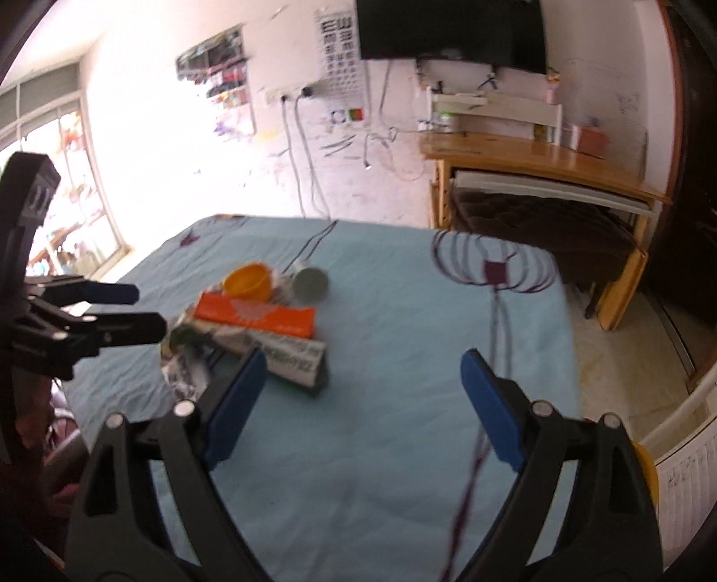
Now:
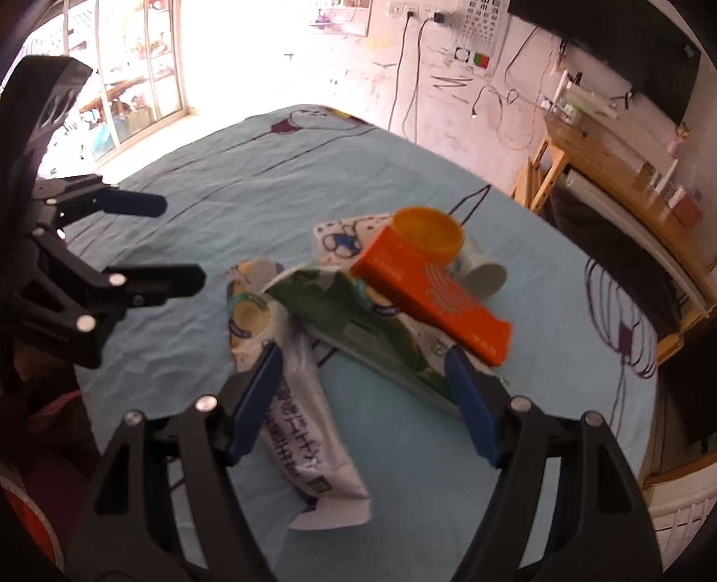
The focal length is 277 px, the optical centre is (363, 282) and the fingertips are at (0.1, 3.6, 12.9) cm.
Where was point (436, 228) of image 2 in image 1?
[251, 273]
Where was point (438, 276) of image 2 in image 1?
[245, 303]
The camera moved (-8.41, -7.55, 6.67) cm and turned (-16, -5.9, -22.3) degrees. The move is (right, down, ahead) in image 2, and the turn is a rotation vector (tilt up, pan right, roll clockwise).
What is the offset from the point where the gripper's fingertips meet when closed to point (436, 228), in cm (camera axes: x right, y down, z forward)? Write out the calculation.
In image 1: (251, 273)
Lens distortion: too large to triangulate
Depth by eye ≈ 14.8 cm
Right of the camera ≈ 4.1 cm
Down from the camera ≈ -3.0 cm
Offset = (right, down, depth) - fingertips = (4.1, -3.0, 14.8) - (0.1, 3.6, 12.9) = (4.0, -6.6, 1.9) cm
Would the fingertips close on that exact spot? no
